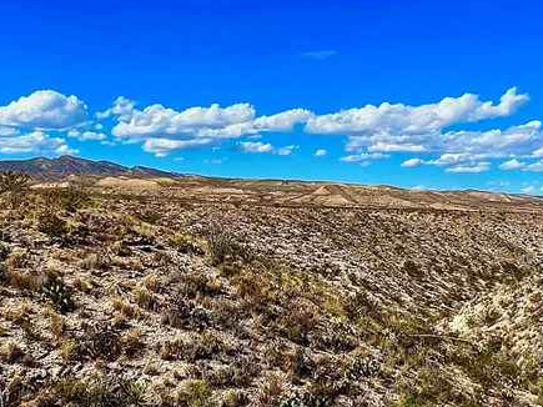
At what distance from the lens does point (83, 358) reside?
12.2m

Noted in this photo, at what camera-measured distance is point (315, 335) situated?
16477 mm

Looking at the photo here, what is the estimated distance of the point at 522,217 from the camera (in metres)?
55.1

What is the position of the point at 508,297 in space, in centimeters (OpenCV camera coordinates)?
(1075, 444, 2711)

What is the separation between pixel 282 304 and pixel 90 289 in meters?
5.77

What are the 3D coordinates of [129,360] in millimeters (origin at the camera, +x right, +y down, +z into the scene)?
(-3199, 3545, 12715)

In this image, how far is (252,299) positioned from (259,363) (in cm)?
334

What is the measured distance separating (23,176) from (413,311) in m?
18.0

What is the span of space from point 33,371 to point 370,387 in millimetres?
8080

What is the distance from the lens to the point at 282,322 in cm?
1646

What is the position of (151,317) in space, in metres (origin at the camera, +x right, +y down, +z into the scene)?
(-3.07, 2.96, 14.62)

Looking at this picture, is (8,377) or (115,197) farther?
(115,197)

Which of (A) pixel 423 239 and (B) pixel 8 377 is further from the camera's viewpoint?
(A) pixel 423 239

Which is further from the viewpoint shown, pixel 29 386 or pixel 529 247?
pixel 529 247

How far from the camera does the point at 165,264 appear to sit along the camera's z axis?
17859 mm

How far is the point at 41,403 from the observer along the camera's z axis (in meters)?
10.5

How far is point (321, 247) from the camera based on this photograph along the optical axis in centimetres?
3265

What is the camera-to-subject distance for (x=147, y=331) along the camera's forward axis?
13986 mm

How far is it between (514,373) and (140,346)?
40.2 feet

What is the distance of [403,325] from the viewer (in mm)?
21542

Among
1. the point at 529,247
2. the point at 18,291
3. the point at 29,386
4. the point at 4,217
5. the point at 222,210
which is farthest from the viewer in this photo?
the point at 529,247

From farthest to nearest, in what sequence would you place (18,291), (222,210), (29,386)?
(222,210)
(18,291)
(29,386)

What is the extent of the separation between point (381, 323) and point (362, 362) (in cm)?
482
